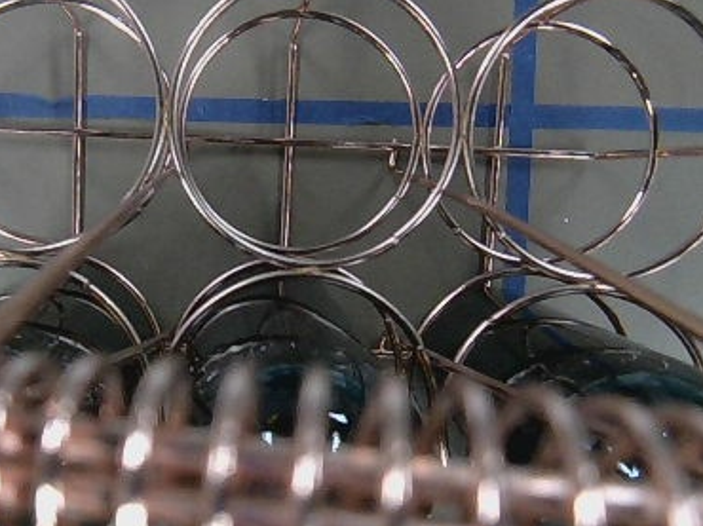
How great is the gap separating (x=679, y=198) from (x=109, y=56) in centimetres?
24.9

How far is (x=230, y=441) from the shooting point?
0.422 feet

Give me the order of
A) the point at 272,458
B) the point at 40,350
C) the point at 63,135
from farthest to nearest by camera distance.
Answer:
the point at 63,135 → the point at 40,350 → the point at 272,458

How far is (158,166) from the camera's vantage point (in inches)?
13.90

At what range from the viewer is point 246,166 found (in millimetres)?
371

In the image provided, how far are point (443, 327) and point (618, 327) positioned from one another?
0.07m

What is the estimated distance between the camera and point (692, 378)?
0.766ft

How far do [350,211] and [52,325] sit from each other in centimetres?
15.9

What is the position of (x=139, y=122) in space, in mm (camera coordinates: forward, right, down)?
(363, -88, -59)

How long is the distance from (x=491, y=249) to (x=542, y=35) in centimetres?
9.3

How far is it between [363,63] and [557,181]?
97mm

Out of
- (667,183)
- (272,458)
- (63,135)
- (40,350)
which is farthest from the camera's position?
(667,183)

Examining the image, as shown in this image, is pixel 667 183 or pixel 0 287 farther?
pixel 667 183

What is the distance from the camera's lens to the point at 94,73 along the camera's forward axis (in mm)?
360

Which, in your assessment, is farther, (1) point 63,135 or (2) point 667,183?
(2) point 667,183

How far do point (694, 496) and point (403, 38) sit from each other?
0.28 meters

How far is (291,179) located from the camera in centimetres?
37.2

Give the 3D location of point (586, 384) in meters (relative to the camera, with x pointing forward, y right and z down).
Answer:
(0.238, 0.062, 0.032)

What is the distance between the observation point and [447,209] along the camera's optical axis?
15.00 inches

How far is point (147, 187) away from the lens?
357 mm

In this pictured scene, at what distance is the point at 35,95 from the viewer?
357 millimetres

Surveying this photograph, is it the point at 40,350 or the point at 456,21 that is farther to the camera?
the point at 456,21

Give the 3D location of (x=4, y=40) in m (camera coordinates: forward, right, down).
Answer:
(0.354, -0.142, -0.092)
